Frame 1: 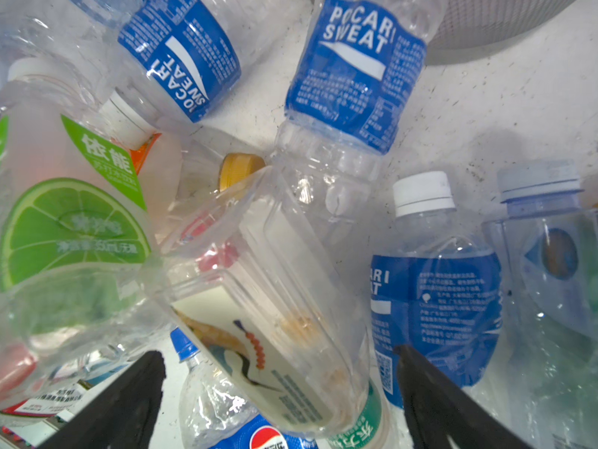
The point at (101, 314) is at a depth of 8.3 centimeters.
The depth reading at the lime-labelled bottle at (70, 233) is 8.0 centimeters.
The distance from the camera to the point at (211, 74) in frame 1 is 15.0 centimeters.
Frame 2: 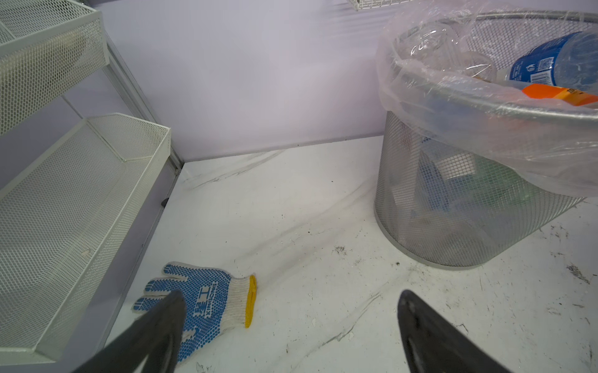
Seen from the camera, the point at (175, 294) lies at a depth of 8.9 centimeters.
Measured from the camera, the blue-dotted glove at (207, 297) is 36.8 centimeters away.
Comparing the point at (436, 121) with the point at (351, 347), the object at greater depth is the point at (351, 347).
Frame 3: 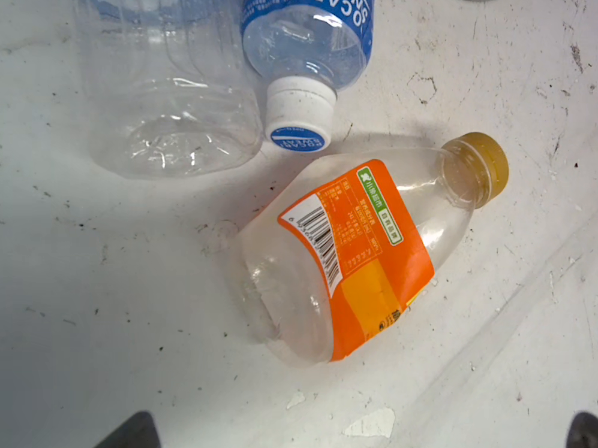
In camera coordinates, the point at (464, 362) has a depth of 23.9 centimeters.
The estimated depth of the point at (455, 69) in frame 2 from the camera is 32.6 centimeters.
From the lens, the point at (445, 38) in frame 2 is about 30.8 centimeters away.
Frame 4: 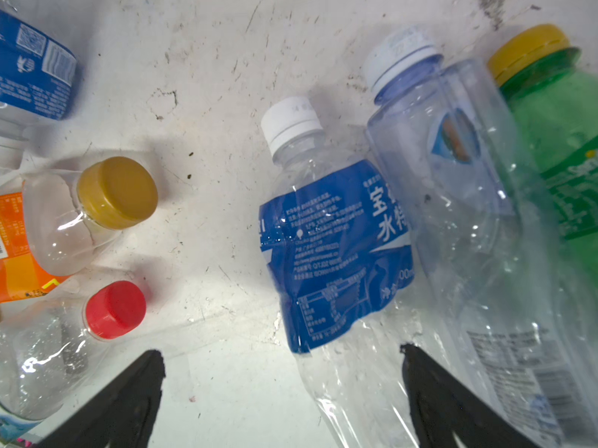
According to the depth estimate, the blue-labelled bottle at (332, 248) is 11.4 centimeters from the camera.
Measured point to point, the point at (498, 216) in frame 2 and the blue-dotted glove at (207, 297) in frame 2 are 43.4 centimeters apart.
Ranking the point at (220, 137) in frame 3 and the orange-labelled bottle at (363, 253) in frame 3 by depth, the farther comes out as the orange-labelled bottle at (363, 253) in frame 3.
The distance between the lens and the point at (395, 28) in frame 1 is 11.4 centimeters.
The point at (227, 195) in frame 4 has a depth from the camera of 16.9 centimeters.
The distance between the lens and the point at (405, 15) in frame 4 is 15.3 centimeters.
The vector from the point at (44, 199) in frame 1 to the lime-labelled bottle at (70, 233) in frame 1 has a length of 1.5 centimeters.
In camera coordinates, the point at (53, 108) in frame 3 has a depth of 18.3 centimeters.
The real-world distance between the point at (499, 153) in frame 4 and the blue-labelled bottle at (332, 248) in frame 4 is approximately 7.3 centimeters.
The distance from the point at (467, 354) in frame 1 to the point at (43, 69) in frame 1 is 28.7 centimeters.
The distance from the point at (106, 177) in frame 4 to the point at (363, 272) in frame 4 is 14.3 centimeters.
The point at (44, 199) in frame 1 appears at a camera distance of 8.0 centimeters.
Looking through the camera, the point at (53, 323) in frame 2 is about 19.3 centimeters away.
